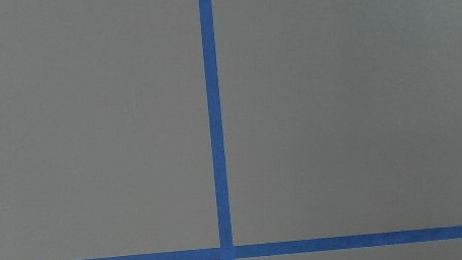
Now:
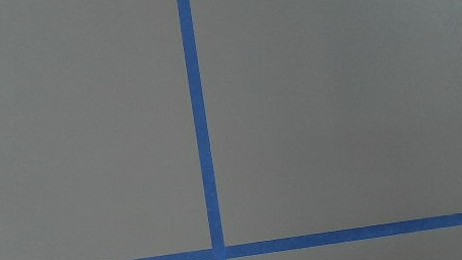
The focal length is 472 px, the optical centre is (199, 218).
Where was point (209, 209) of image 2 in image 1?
[220, 207]
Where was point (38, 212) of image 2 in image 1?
[45, 201]
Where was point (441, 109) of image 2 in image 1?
[461, 117]
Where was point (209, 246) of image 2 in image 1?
[217, 245]
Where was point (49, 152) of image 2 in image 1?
[59, 141]
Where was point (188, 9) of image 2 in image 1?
[209, 1]
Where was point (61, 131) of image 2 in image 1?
[72, 120]
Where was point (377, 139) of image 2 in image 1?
[394, 145]
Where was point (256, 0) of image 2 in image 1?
out of view
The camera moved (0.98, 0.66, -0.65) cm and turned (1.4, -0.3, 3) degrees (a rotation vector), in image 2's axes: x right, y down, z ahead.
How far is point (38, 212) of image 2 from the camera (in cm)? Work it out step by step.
Same point in image 1: (45, 201)
Lens distortion: small
With the camera's turn undone = (45, 201) rotated by (-1.4, 0.3, -3) degrees = (47, 221)
Parallax in x = 47 − 38 = 9 px, too small to triangulate
Depth ≈ 38.0 cm
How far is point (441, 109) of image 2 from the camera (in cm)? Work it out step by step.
Same point in image 1: (461, 117)
Lens distortion: small
With the camera's turn undone = (461, 117) rotated by (-1.4, 0.3, -3) degrees = (458, 115)
Parallax in x = 458 − 441 = 17 px
Pixels from centre = 458 − 199 = 259 px
Depth = (focal length × move right − pixels from centre × move ahead) / parallax = (472 × 0.98 − 259 × (-0.65)) / 17 = (462.56 − (-168.35)) / 17 = 630.91 / 17 = 37.1 cm
